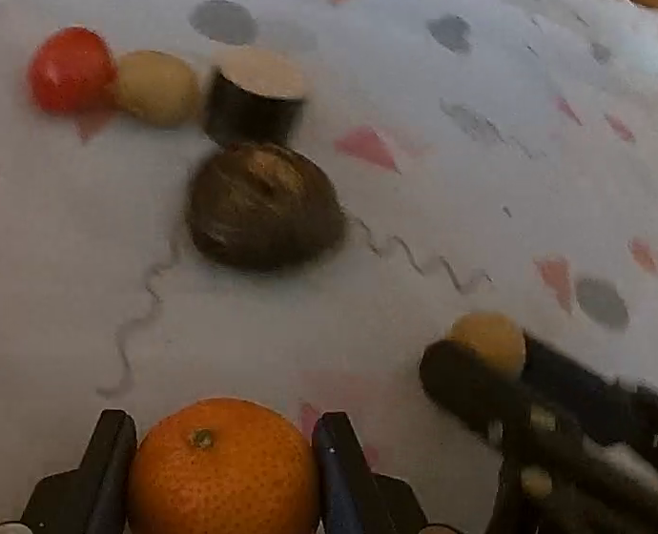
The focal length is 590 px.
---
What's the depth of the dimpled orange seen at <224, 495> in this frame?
Around 9.0 centimeters.
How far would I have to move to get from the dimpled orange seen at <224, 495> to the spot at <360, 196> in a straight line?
My estimate is 13.7 centimeters.
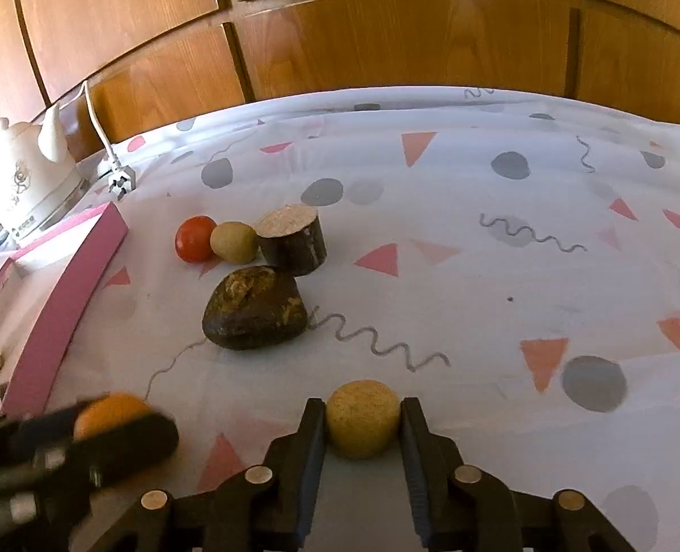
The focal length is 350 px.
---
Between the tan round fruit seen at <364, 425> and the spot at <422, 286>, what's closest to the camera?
Should be the tan round fruit seen at <364, 425>.
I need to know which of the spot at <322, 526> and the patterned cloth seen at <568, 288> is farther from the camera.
That's the patterned cloth seen at <568, 288>.
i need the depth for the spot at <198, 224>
I'd estimate 19.9 centimeters.
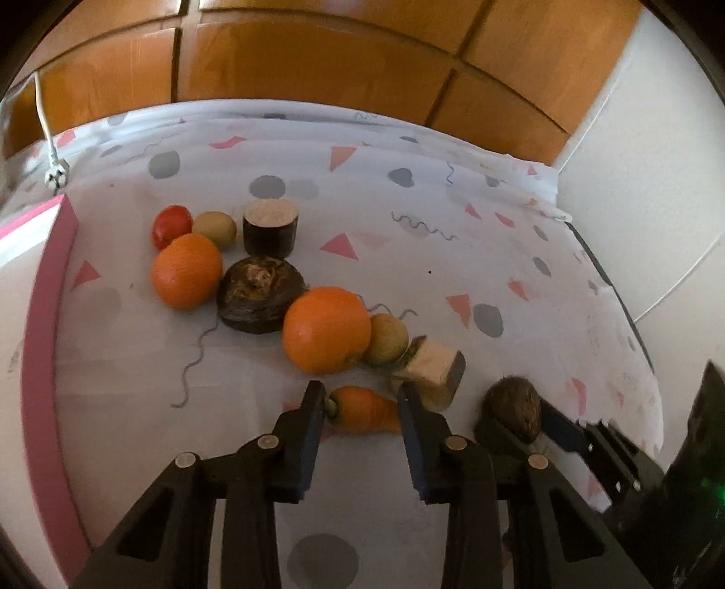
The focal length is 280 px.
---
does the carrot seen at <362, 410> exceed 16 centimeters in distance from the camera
nope
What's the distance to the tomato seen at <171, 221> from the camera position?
Approximately 13.0 centimeters.
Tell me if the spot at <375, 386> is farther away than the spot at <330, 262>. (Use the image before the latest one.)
nope
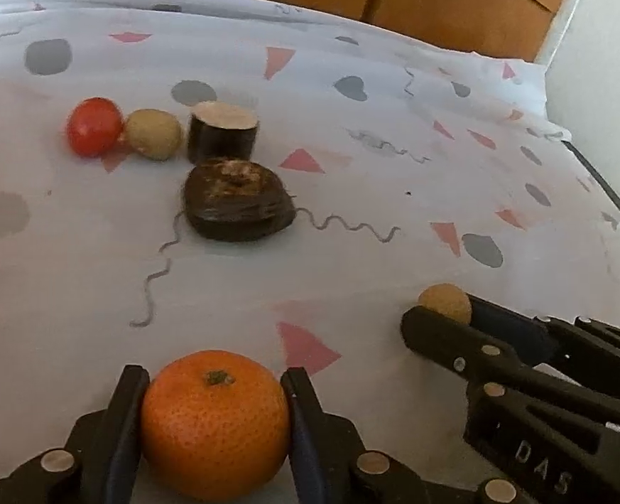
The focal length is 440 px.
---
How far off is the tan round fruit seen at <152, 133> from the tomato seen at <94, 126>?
Estimated: 2.7 centimeters.
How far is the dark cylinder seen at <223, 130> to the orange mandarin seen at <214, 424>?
Around 14.6 centimeters, point to point.
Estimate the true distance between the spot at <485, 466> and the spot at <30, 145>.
Just about 24.3 centimeters.
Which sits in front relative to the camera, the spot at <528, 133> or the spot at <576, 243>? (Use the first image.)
The spot at <576, 243> is closest.
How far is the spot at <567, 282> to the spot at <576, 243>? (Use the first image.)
About 3.0 centimeters apart.
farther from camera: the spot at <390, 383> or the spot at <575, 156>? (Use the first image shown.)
The spot at <575, 156> lies farther out.
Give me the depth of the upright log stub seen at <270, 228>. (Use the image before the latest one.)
It's roughly 14.6 centimeters from the lens.
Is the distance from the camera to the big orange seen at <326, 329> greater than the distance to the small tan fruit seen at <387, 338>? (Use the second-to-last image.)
nope
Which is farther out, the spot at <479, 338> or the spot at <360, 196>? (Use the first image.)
The spot at <360, 196> is more distant.
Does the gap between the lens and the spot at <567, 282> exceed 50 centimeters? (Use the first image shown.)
nope
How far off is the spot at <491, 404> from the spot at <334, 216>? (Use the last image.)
Around 13.1 centimeters, point to point.
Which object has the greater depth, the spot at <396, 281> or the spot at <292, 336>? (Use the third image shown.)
It's the spot at <396, 281>.
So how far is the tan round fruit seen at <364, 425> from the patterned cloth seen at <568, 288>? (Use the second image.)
Approximately 12.4 centimeters.
